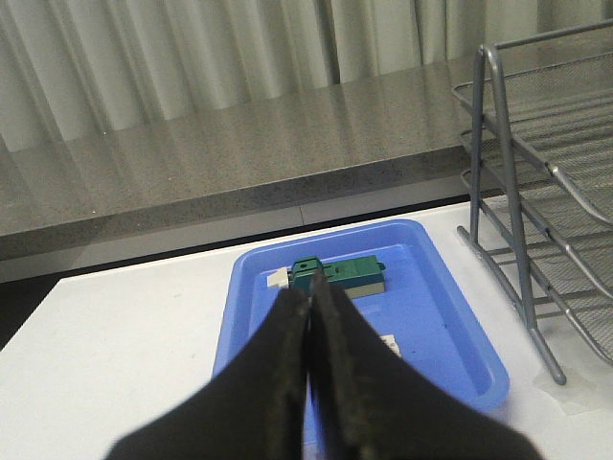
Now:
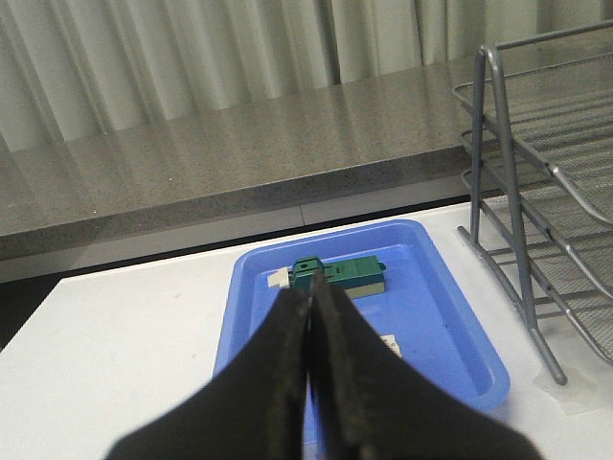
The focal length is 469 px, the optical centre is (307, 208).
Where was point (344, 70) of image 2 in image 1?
[344, 70]
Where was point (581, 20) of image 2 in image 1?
[581, 20]
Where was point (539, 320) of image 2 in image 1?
[539, 320]
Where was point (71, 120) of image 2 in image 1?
[70, 120]
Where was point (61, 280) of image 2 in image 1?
[60, 280]
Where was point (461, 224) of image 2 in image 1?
[460, 224]
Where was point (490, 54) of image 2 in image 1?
[490, 53]
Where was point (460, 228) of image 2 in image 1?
[459, 228]
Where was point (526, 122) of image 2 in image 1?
[526, 121]
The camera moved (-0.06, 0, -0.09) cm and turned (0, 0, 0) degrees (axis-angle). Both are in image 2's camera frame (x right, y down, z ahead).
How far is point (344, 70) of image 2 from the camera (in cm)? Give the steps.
In image 1: (344, 70)
Lens distortion: small
Corrected for the turn = (344, 70) rotated by (0, 0, 0) degrees = (344, 70)
Parallax in x = 344 - 344 = 0 px, too small to triangulate
Depth by eye ~ 123.3 cm
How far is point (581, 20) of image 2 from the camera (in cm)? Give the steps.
In image 1: (581, 20)
Lens distortion: small
Corrected for the turn = (581, 20) rotated by (0, 0, 0) degrees = (581, 20)
Parallax in x = 581 - 581 = 0 px, too small to triangulate
Depth by eye ~ 120.4 cm
